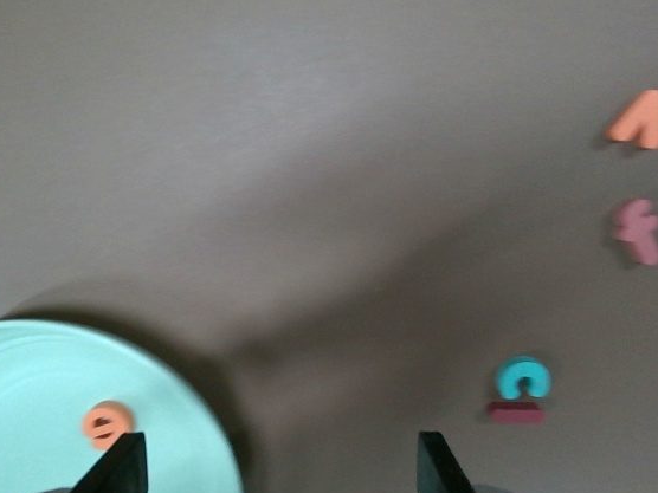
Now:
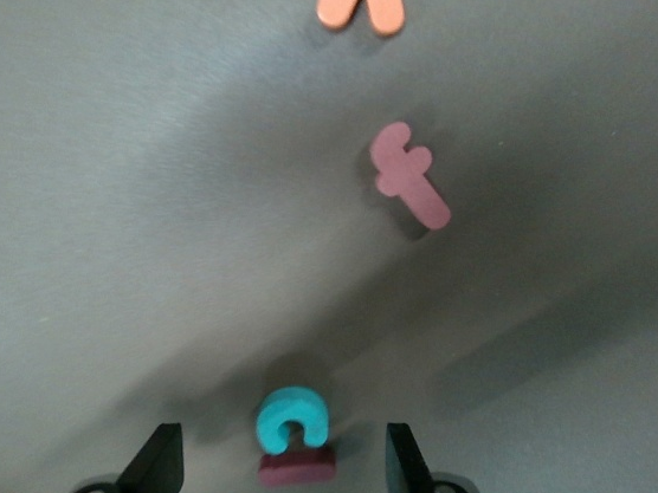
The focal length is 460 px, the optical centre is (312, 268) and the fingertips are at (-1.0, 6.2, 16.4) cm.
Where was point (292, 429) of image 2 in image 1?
[521, 384]
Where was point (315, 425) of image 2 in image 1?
[540, 382]
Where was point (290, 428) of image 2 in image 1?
[520, 383]
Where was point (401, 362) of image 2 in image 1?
[600, 348]
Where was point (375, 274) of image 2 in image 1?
[597, 288]
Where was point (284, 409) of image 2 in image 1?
[520, 369]
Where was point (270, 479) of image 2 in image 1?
[499, 416]
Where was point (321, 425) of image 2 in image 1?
[544, 383]
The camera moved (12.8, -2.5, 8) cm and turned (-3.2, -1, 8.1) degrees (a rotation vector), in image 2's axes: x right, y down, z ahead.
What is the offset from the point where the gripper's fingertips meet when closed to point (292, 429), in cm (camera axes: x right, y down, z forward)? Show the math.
Same point in image 1: (521, 384)
Lens distortion: small
With the camera's turn undone = (521, 384) rotated by (3.2, 1, -8.1) degrees = (541, 327)
Disparity in x = 541 - 292 = 249 px
Pixels from centre = 541 - 312 = 229 px
Depth = (focal length * move right - pixels from centre * move ahead) / disparity = (460 * 12.8 - 229 * 8) / 249 = (5888 - 1832) / 249 = 4056 / 249 = 16.3 cm
Right of the camera = (x - centre x) * depth / focal length = (292 - 312) * 16.3 / 460 = -0.7 cm
Down from the camera = (y - centre y) * depth / focal length = (429 - 268) * 16.3 / 460 = 5.7 cm
Offset = (right, down, depth) - fingertips = (-0.7, 5.7, 16.3) - (-1.0, 6.2, 16.4) = (0.3, -0.5, -0.1) cm
Between the fingers? yes
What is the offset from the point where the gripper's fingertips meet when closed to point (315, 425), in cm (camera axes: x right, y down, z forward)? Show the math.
Same point in image 1: (540, 382)
Lens distortion: small
With the camera's turn undone = (540, 382) rotated by (3.2, 1, -8.1) degrees = (560, 322)
Disparity in x = 560 - 315 = 245 px
Pixels from centre = 560 - 312 = 248 px
Depth = (focal length * move right - pixels from centre * move ahead) / disparity = (460 * 12.8 - 248 * 8) / 245 = (5888 - 1984) / 245 = 3904 / 245 = 15.9 cm
Right of the camera = (x - centre x) * depth / focal length = (315 - 312) * 15.9 / 460 = 0.1 cm
Down from the camera = (y - centre y) * depth / focal length = (425 - 268) * 15.9 / 460 = 5.4 cm
Offset = (right, down, depth) - fingertips = (0.1, 5.4, 15.9) - (-1.0, 6.2, 16.4) = (1.1, -0.8, -0.5) cm
Between the fingers? yes
